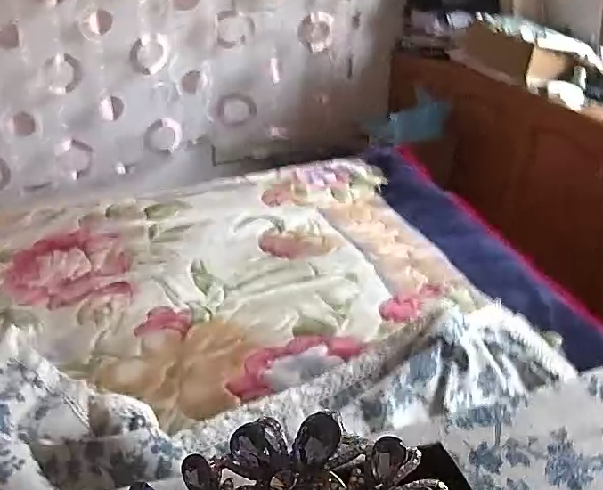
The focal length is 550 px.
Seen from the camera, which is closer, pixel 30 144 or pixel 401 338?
pixel 401 338

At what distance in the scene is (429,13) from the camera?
1987 mm

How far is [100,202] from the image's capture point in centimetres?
124.8

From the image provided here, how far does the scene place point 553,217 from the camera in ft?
5.06

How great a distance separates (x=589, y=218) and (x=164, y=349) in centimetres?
123.0

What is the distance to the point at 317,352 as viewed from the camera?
759mm

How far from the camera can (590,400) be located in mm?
318

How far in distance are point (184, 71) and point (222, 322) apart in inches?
51.98

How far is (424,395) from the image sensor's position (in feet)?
1.95

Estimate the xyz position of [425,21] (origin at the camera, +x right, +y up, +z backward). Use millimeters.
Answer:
(482, 901, -2016)

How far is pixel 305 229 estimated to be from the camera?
1.15 metres

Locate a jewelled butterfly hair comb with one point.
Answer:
(302, 475)

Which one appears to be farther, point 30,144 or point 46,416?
point 30,144

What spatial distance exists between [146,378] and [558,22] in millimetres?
1930

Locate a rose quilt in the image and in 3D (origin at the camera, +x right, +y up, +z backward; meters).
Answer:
(128, 292), at (-0.303, -0.077, -0.928)

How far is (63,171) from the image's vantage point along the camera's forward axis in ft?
6.08

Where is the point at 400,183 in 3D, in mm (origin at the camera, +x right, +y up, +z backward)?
(245, 159, -1354)

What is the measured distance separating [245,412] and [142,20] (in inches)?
61.13

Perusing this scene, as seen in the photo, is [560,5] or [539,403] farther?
[560,5]
